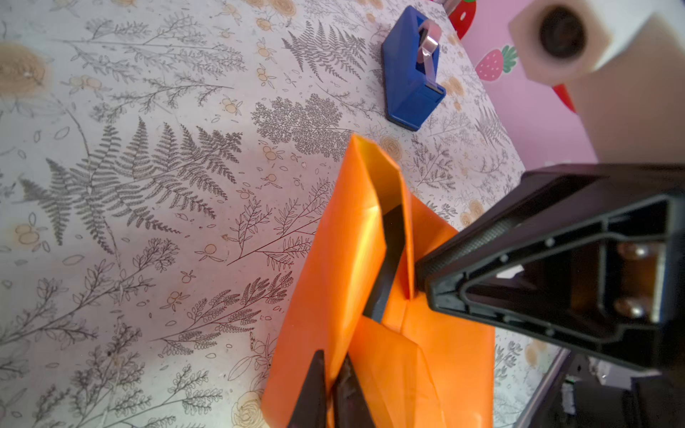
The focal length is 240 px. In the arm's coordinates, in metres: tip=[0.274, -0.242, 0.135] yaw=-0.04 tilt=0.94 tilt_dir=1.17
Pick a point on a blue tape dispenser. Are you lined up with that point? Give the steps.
Blue tape dispenser: pixel (415, 94)
Where the gripper would land if lowered vertically: (270, 343)
Gap right in the picture ~ 0.151 m
Gap up in the picture ~ 0.276 m
Picture right, in the arm's axes = (cos(yaw), sin(yaw)) = (cos(-0.04), sin(-0.04)) = (0.999, -0.040)
Picture up, in the arm's axes = (-sin(yaw), cos(yaw)) = (0.040, 0.999)
Move = gap right * picture right + gap up * picture up = 0.151 * (0.999, -0.040) + 0.276 * (0.040, 0.999) = (0.162, 0.270) m
Goal = tip + move = (0.274, -0.242) + (0.162, 0.270) = (0.436, 0.028) m
Length of the move = sqrt(0.162**2 + 0.270**2) = 0.315 m
Lined up (within 0.02 m)? 0.315 >= 0.02, so no
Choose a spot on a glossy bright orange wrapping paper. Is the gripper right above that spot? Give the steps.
Glossy bright orange wrapping paper: pixel (446, 376)
Where the gripper would land if lowered vertically: (270, 343)
Gap right in the picture ~ 0.054 m
Gap up in the picture ~ -0.010 m
Picture right, in the arm's axes = (cos(yaw), sin(yaw)) = (cos(-0.04), sin(-0.04)) = (0.999, -0.040)
Picture up, in the arm's axes = (-sin(yaw), cos(yaw)) = (0.040, 0.999)
Move = gap right * picture right + gap up * picture up = 0.054 * (0.999, -0.040) + (-0.010) * (0.040, 0.999) = (0.054, -0.012) m
Goal = tip + move = (0.274, -0.242) + (0.054, -0.012) = (0.328, -0.254) m
Length of the move = sqrt(0.054**2 + (-0.012)**2) = 0.055 m
Lined up (within 0.02 m)? 0.055 >= 0.02, so no
